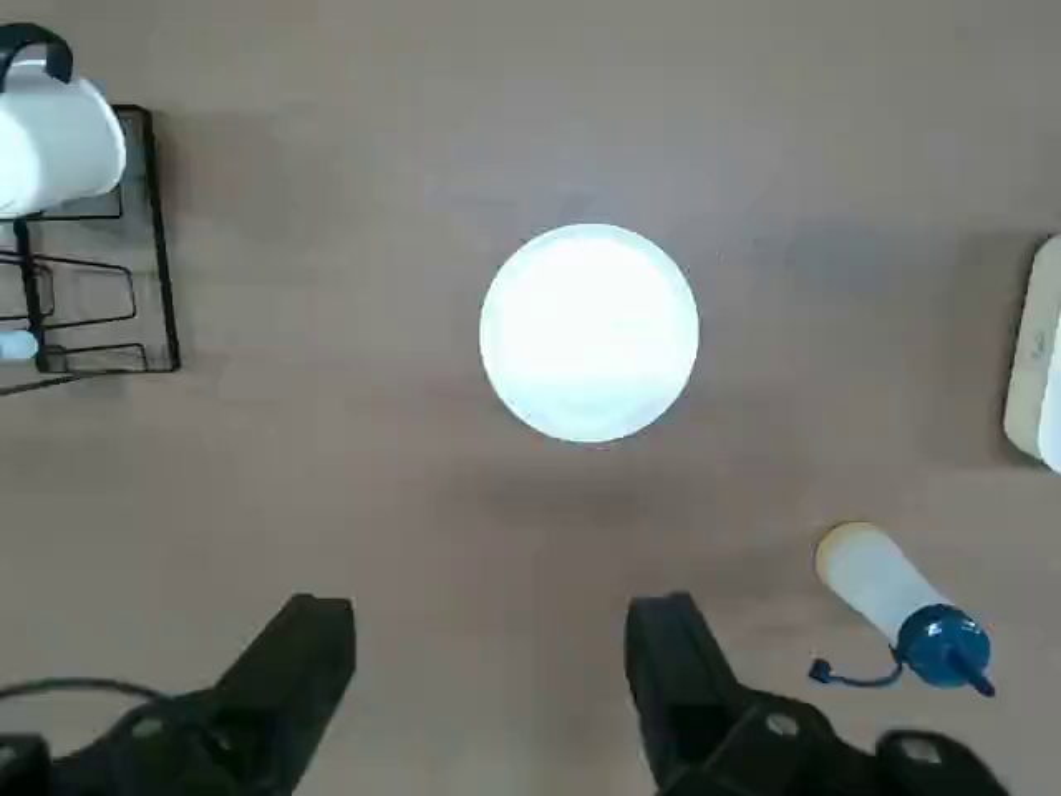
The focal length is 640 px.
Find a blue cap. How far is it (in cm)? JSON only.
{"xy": [945, 645], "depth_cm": 43.0}
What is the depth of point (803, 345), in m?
0.557
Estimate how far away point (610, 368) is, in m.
0.560
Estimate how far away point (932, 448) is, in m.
0.567
